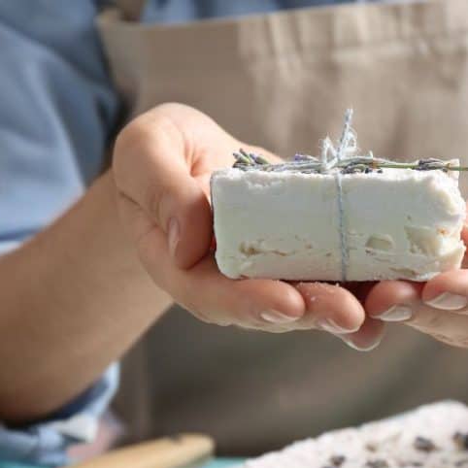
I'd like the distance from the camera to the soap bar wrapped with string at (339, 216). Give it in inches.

Close to 25.8 in.

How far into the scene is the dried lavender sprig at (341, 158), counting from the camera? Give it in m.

It's about 0.670 m away.

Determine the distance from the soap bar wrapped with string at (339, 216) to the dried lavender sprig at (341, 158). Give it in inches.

Around 1.1 in, point to point.

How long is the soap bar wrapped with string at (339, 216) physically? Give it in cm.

It's about 9.3 cm long.

